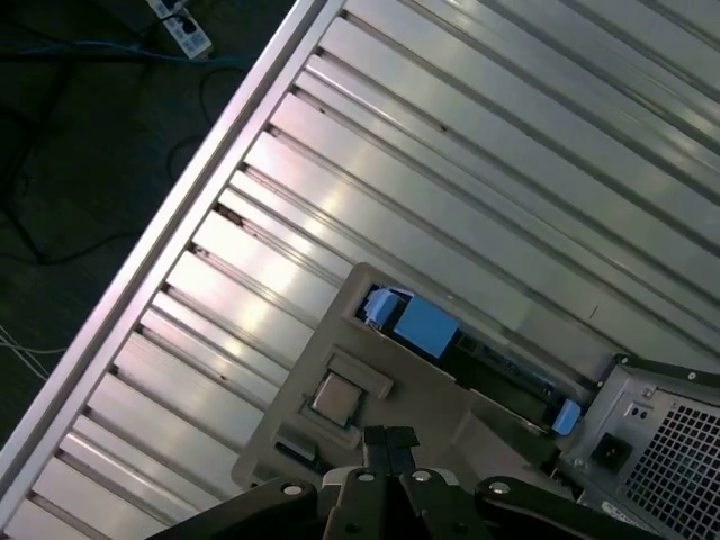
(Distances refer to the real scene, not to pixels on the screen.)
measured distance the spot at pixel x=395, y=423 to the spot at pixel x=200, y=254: 0.215m
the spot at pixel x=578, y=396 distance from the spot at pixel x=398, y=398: 0.155m
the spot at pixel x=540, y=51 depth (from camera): 0.389m
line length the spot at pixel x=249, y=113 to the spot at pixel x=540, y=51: 0.260m
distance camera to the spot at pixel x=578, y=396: 0.377m
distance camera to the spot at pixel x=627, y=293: 0.382m
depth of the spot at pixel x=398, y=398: 0.364m
